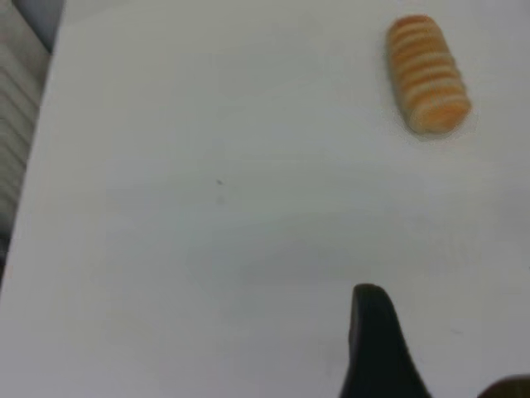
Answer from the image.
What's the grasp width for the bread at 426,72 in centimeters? about 6.6 centimetres
